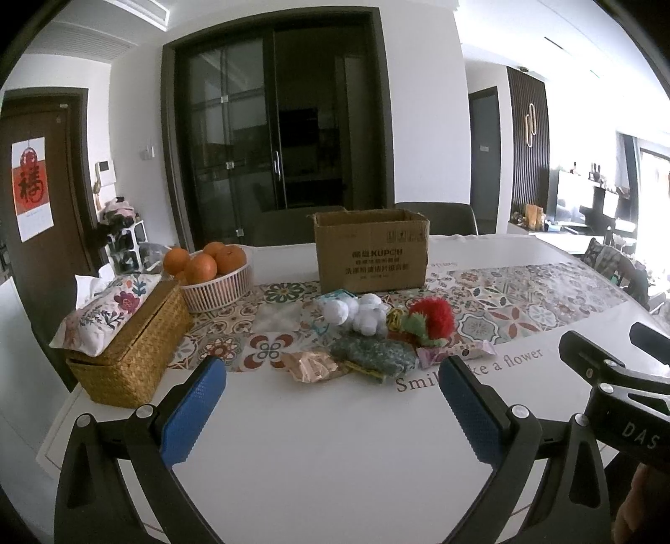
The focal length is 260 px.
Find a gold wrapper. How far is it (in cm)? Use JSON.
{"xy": [310, 366], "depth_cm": 33.3}
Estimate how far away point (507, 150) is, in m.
2.200
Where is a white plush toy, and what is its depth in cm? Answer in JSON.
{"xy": [360, 312], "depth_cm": 39.4}
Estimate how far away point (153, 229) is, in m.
1.606
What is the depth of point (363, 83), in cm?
141.3
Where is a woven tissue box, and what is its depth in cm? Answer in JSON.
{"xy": [130, 356], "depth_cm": 27.2}
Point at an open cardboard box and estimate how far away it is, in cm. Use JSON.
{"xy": [371, 251], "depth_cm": 50.4}
